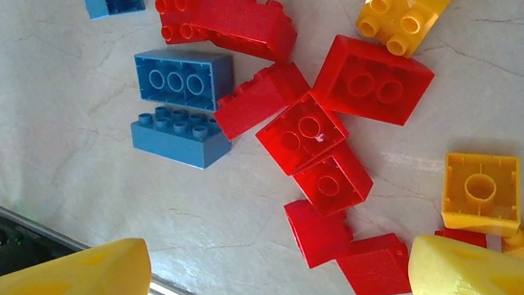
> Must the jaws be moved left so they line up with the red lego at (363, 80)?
no
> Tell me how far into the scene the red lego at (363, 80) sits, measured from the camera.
approx. 18.2 centimeters
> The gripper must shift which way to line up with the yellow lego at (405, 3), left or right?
right
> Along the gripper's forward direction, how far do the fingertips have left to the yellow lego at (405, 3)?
approx. 9.8 centimeters
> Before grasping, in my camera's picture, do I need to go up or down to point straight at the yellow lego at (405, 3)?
up
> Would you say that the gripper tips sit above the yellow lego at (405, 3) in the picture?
no
